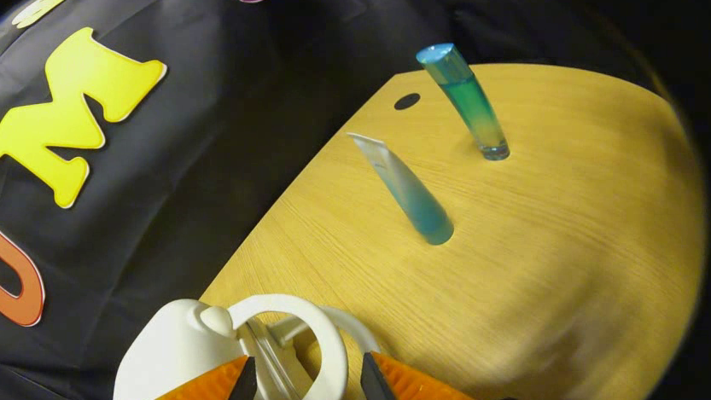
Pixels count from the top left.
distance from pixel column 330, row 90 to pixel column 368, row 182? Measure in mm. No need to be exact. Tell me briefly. 282 mm
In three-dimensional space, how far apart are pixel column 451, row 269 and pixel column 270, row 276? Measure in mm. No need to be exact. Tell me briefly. ~280 mm
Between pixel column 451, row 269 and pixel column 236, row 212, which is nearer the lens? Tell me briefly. Pixel column 451, row 269, it seems.
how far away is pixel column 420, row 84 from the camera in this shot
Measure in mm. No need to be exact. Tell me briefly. Roughly 522 mm.
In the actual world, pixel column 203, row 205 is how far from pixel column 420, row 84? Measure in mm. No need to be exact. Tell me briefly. I'd say 521 mm.
